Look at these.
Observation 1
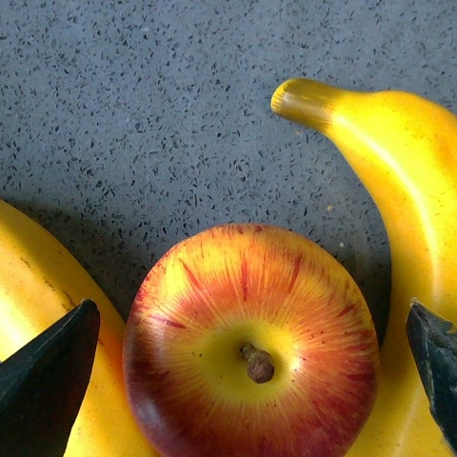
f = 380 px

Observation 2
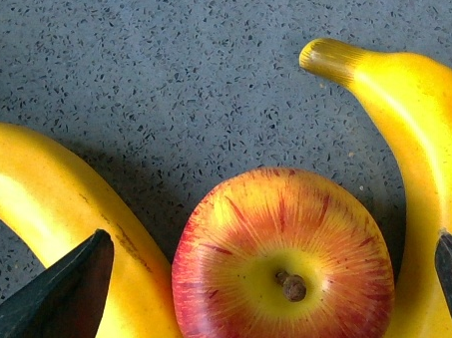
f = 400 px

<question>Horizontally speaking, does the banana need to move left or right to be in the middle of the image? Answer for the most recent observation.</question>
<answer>Left</answer>
